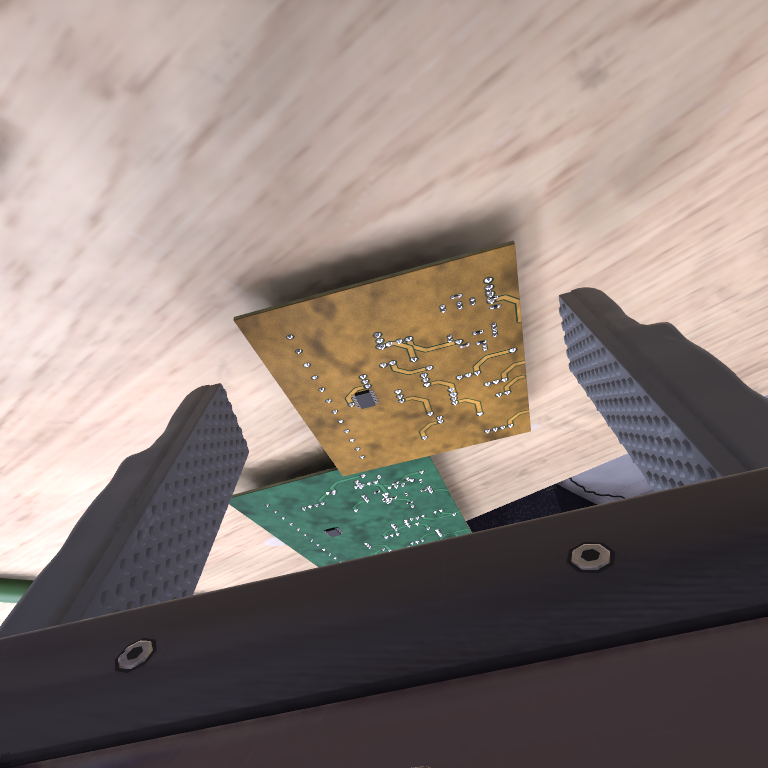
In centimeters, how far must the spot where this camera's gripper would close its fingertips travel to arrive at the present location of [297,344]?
3.2

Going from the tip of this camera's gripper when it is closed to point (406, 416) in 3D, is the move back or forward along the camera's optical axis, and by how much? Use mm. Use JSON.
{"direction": "forward", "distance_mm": 53}

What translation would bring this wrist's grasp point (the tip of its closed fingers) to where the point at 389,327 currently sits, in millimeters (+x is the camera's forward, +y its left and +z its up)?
(8, 2, 15)

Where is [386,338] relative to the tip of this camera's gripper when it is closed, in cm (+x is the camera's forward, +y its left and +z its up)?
(1.2, 0.3, 1.2)

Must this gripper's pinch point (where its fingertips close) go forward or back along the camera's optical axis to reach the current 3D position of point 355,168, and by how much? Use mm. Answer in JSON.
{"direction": "back", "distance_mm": 28}

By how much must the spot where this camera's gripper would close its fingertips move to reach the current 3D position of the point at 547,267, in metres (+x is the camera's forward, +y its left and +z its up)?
(0.013, -0.047, 0.034)

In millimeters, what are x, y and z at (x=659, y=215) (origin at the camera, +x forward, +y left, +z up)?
(187, -80, 49)

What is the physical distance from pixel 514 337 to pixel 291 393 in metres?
0.075

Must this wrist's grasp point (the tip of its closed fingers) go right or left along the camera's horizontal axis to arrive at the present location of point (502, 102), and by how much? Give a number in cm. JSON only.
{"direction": "right", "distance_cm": 2.4}

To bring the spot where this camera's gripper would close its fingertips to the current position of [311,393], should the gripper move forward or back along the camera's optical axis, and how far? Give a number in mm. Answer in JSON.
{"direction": "forward", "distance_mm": 31}

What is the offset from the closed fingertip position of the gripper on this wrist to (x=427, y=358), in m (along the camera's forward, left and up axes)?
(0.024, -0.011, 0.006)

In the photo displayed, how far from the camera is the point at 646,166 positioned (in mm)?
171

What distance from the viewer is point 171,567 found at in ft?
0.428

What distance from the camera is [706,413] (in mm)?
103

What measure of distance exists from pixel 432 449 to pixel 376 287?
103mm

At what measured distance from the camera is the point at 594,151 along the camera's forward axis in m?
0.164

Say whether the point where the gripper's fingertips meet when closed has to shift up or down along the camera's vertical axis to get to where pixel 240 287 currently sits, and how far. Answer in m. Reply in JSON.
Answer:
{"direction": "up", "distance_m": 0.026}

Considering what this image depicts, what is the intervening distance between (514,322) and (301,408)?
78 millimetres

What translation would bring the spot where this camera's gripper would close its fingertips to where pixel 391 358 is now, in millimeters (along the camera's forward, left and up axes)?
(21, 1, 6)

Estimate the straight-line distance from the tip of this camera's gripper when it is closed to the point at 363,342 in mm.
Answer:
19
